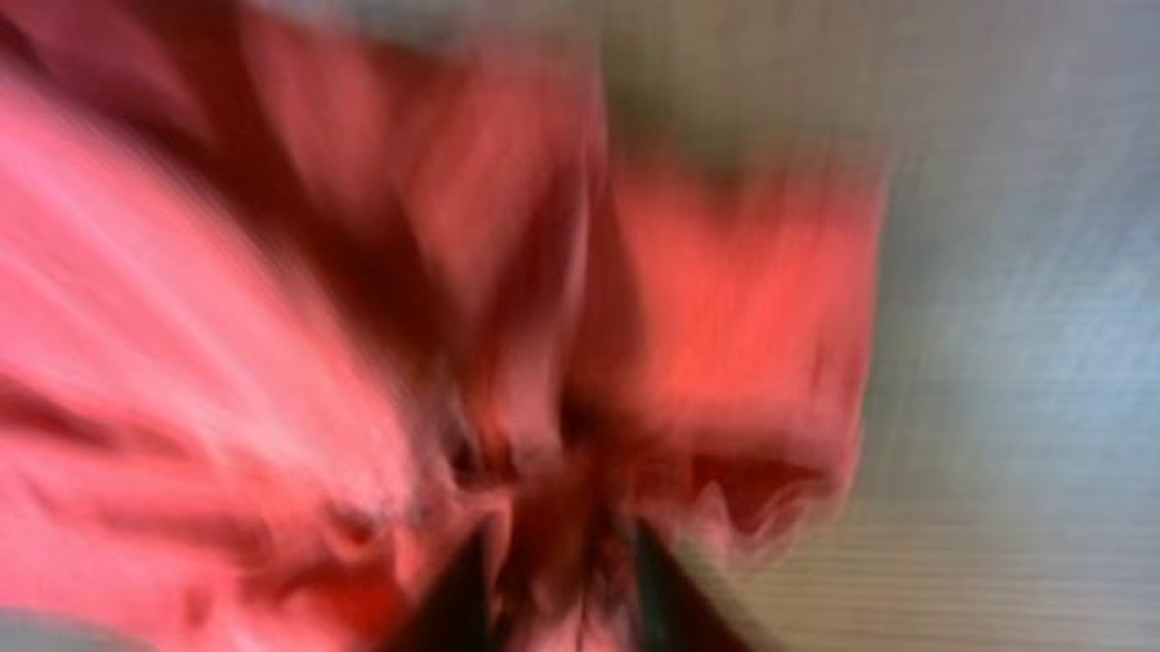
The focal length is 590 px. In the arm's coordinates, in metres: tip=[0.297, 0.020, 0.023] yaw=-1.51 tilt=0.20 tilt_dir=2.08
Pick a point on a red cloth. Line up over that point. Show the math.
Red cloth: at (345, 268)
Where the gripper would land: (592, 459)
Error right in the image ≈ -0.048 m
Error up in the image ≈ 0.032 m
Image right, in the arm's axes = (cos(yaw), sin(yaw)) = (cos(-1.51), sin(-1.51)) = (0.061, -0.998)
Image up, in the arm's axes = (-sin(yaw), cos(yaw)) = (0.998, 0.061)
Move = error right * image right + error up * image up = -0.048 * (0.061, -0.998) + 0.032 * (0.998, 0.061) = (0.029, 0.050) m
New position = tip + move = (0.297, 0.020) + (0.029, 0.050) = (0.326, 0.070) m
Length of the move = sqrt(0.029^2 + 0.050^2) = 0.058 m
Lined up to begin with (within 0.02 m)? 0.058 >= 0.02, so no
